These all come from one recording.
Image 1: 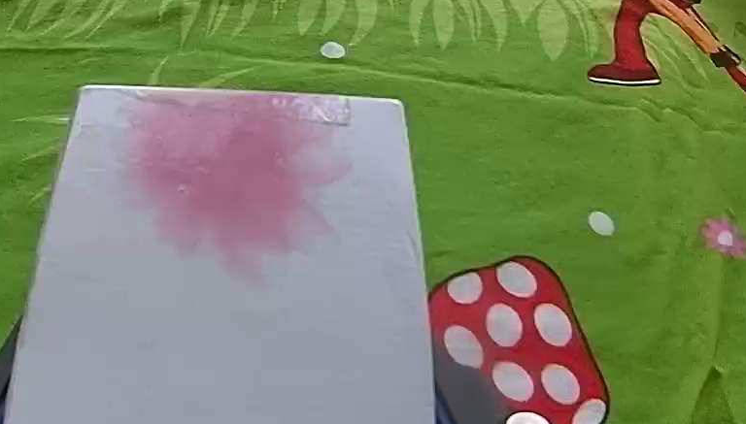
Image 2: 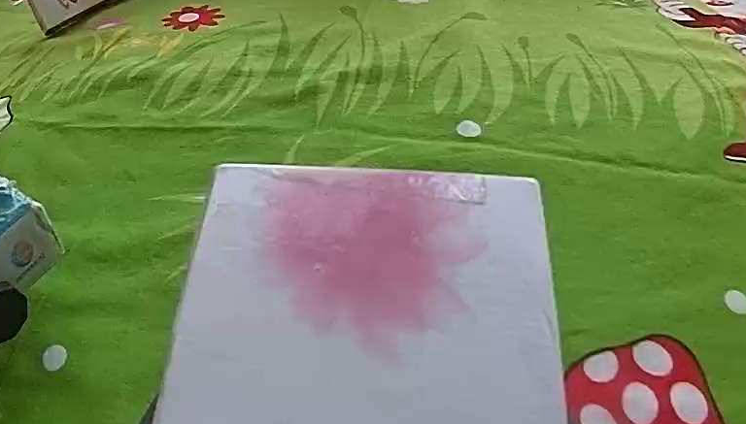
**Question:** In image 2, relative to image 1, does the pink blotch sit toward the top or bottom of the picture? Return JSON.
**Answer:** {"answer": "bottom"}

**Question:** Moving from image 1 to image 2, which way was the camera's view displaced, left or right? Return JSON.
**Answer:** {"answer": "left"}

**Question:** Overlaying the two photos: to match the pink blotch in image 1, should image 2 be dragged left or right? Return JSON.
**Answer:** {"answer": "left"}

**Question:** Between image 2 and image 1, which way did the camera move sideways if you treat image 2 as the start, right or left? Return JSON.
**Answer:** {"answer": "right"}

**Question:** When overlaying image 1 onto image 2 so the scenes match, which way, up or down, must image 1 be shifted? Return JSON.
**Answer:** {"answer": "down"}

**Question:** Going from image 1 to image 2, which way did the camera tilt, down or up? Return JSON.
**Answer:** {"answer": "up"}

